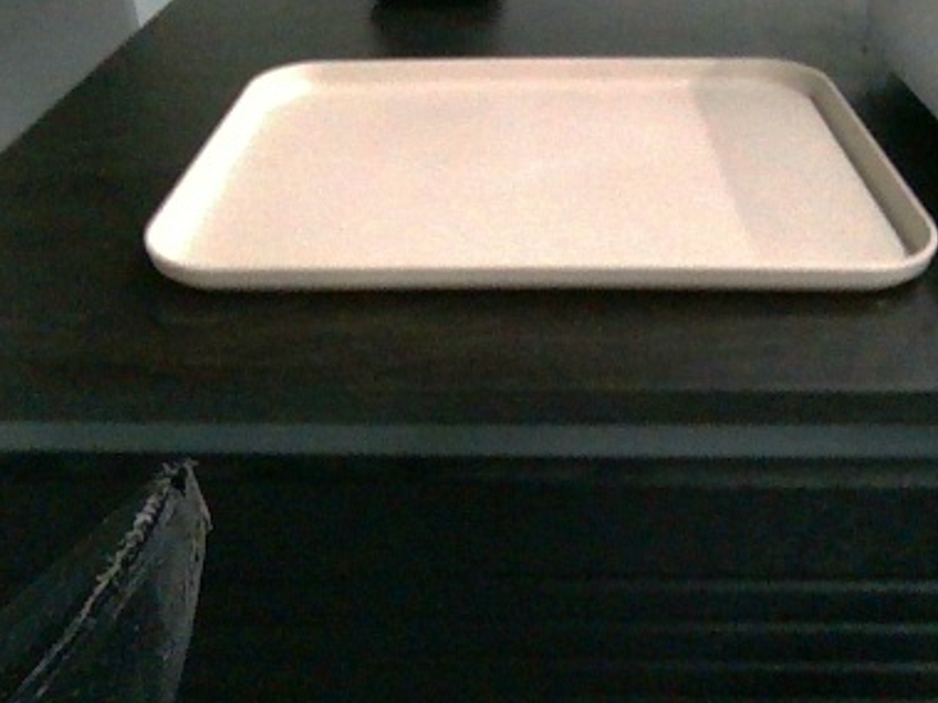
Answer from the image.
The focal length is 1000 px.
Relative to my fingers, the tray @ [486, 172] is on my left.
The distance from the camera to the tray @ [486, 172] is forty-six centimetres.
